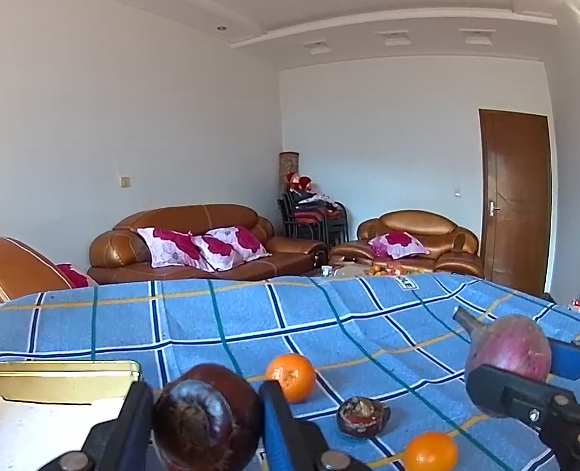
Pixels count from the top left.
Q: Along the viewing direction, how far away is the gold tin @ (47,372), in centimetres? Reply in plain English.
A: The camera is 25 cm from the gold tin @ (47,372).
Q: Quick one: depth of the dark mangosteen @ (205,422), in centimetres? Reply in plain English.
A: The camera is 9 cm from the dark mangosteen @ (205,422).
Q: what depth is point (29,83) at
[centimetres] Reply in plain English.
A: Depth: 199 cm.
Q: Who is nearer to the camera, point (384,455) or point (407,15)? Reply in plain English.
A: Point (384,455) is closer.
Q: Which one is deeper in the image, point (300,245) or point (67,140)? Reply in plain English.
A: Point (300,245) lies farther out.
